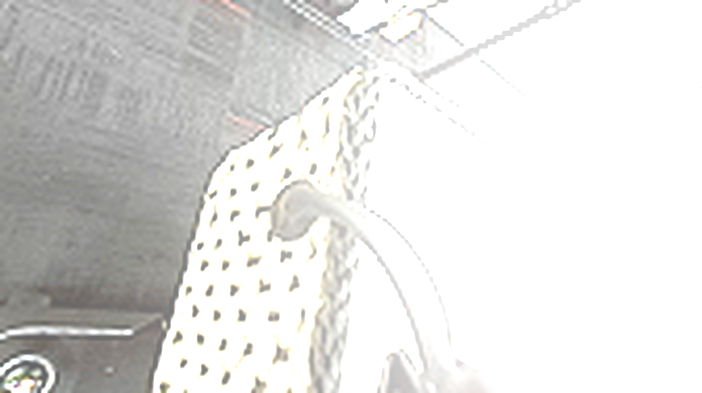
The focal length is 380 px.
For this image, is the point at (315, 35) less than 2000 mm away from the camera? Yes
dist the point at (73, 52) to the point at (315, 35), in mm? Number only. 636
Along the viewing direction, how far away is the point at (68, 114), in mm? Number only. 701
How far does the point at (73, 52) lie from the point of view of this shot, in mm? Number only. 719
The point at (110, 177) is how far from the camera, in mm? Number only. 733
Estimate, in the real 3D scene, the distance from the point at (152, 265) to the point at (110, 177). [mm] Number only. 191
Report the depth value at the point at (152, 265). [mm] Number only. 758
